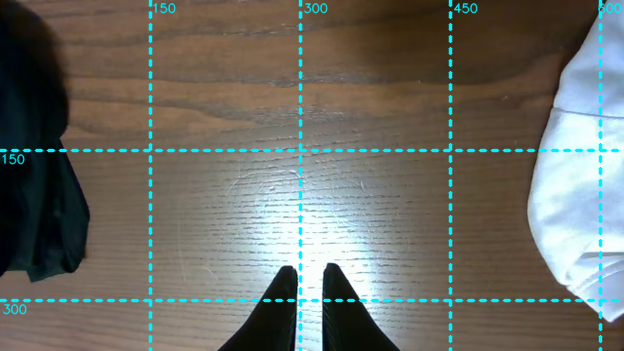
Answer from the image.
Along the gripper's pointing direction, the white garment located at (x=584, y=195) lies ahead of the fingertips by 2.4 inches.
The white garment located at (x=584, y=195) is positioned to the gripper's right.
